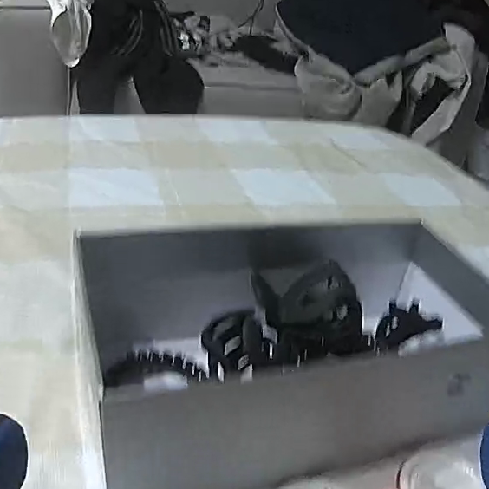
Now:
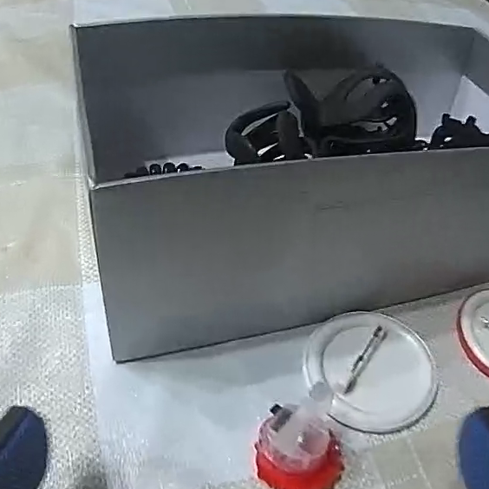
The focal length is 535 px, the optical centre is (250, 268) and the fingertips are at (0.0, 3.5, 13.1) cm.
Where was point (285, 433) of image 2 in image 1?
out of view
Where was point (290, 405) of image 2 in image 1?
out of view
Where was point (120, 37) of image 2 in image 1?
[113, 249]
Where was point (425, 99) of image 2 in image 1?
[373, 290]
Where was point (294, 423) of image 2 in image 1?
out of view
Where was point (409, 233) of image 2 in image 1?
[348, 419]
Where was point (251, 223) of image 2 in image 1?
[219, 421]
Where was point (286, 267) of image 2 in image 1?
[249, 449]
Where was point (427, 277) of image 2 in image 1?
[369, 446]
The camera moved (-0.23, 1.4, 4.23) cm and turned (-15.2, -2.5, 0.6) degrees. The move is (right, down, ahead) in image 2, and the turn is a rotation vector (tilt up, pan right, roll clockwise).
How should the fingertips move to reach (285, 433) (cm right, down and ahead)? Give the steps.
Same point in image 1: out of view, so can't triangulate
Estimated depth ≈ 12.9 cm
Right of the camera = (x - centre x) · depth / focal length = (285 - 250) · 12.9 / 535 = 0.8 cm
Down from the camera = (y - centre y) · depth / focal length = (433 - 268) · 12.9 / 535 = 4.0 cm
Offset = (right, down, depth) - fingertips = (0.8, 4.0, 12.9) - (0.0, 3.5, 13.1) = (0.8, 0.5, -0.2) cm
Between the fingers? yes
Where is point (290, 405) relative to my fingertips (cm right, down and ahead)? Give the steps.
Same point in image 1: out of view, so can't triangulate
Estimated depth ≈ 13.5 cm
Right of the camera = (x - centre x) · depth / focal length = (290 - 250) · 13.5 / 535 = 1.0 cm
Down from the camera = (y - centre y) · depth / focal length = (405 - 268) · 13.5 / 535 = 3.5 cm
Offset = (right, down, depth) - fingertips = (1.0, 3.5, 13.5) - (0.0, 3.5, 13.1) = (1.0, 0.0, 0.4) cm
Between the fingers? yes
